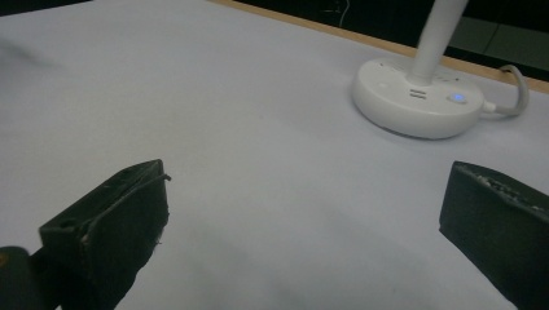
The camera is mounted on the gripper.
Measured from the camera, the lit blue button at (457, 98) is 24.4cm away.
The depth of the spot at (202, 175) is 20.9cm.
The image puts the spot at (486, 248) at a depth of 7.2cm.
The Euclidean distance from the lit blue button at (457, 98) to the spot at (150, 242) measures 26.7cm.
